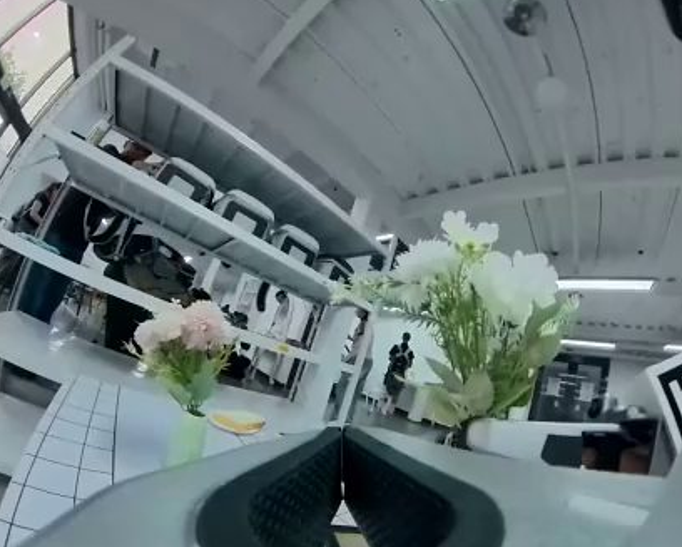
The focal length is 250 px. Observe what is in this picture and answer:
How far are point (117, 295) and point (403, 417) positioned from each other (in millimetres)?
5058

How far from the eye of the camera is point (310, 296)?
1.989 m

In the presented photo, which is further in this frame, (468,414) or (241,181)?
(241,181)

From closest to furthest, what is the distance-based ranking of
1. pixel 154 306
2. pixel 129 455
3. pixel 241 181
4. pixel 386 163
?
pixel 129 455 → pixel 154 306 → pixel 241 181 → pixel 386 163

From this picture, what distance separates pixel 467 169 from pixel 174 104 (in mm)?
2266

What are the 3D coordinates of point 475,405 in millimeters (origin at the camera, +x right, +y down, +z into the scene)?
(93, 89, 146)

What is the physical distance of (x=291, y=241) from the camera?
1.480 m

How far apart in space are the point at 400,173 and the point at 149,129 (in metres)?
2.160

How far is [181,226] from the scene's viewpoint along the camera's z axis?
49.44 inches

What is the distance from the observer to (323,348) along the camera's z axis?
1.956 metres

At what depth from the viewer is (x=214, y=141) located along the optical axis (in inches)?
45.79

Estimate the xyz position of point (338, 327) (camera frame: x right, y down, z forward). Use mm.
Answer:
(-21, 435, 2017)

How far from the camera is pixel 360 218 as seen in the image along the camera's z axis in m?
2.420

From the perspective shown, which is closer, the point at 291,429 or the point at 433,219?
the point at 291,429

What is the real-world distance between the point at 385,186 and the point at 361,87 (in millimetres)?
1080

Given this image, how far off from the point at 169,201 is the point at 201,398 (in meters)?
0.914

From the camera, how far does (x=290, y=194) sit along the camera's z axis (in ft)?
4.788

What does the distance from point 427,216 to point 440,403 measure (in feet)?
10.001

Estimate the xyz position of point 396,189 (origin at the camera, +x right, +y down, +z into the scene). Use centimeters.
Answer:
(61.9, -94.2, 276.0)

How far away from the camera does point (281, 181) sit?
4.466 feet

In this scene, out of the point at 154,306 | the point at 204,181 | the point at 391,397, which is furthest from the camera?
the point at 391,397

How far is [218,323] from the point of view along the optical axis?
13.77 inches

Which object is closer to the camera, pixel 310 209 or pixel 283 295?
pixel 310 209
